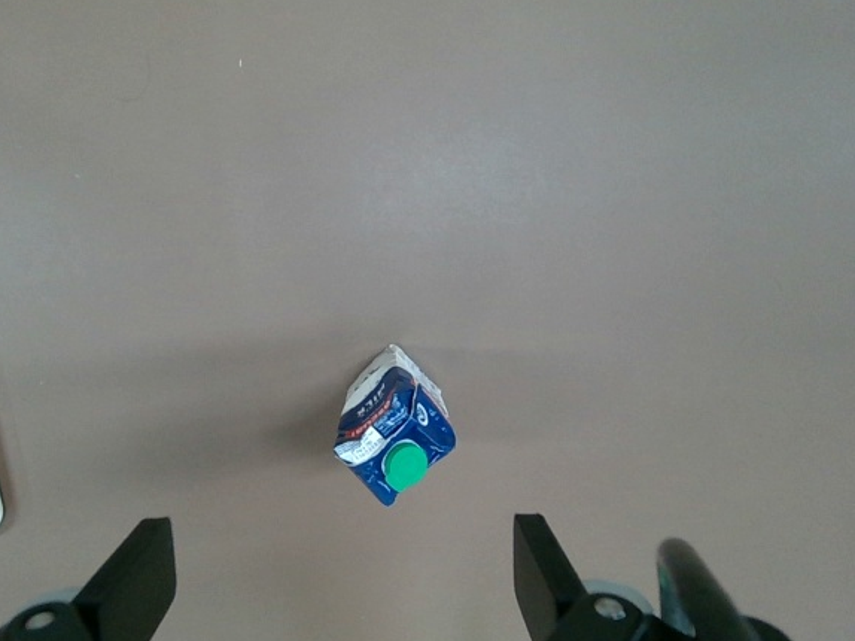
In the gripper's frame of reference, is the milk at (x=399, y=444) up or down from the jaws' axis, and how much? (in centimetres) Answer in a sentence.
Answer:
The gripper's vertical error to the milk at (x=399, y=444), expressed in its own frame, is 6.5 cm down.
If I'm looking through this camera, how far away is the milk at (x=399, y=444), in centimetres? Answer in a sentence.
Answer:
The distance from the camera to the milk at (x=399, y=444) is 42.3 cm.
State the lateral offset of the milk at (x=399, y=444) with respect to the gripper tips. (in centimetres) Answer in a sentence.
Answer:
The lateral shift required before the jaws line up with the milk at (x=399, y=444) is 2.6 cm to the right.
